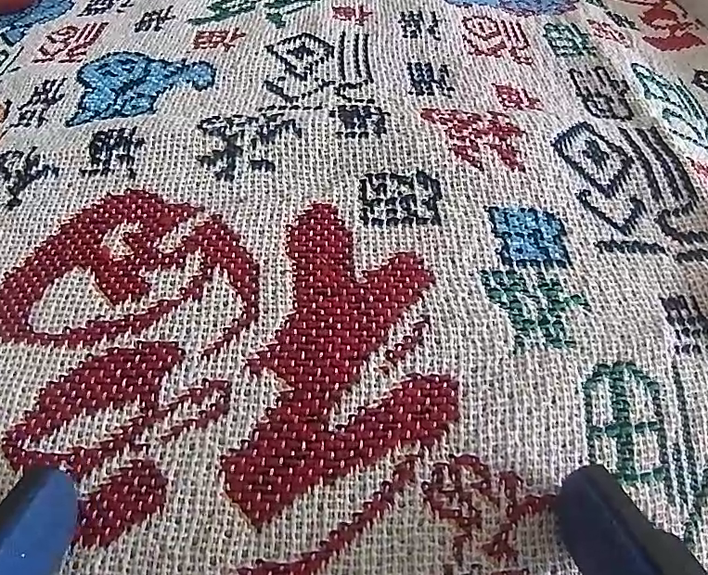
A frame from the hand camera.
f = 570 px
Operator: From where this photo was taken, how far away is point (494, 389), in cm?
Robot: 12.9
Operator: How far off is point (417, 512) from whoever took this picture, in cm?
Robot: 11.1
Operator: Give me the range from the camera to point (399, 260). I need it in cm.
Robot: 15.3
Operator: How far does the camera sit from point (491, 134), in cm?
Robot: 18.1
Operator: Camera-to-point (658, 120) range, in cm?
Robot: 20.2
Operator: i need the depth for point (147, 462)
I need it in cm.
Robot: 11.4
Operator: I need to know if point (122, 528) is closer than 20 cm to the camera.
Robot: yes
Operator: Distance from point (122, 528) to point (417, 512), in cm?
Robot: 6.2
